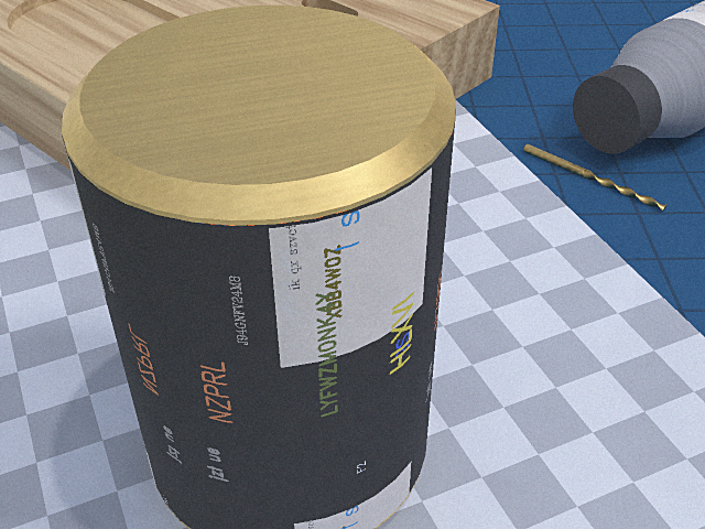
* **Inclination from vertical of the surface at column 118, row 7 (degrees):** 90°
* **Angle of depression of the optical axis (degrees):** 41°
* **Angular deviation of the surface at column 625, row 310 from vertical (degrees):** 90°
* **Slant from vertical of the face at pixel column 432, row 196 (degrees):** 0°
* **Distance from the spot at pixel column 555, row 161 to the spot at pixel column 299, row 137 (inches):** 8.0 in
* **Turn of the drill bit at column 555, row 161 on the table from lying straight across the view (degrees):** 41°
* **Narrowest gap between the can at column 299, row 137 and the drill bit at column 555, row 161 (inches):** 4.9 in
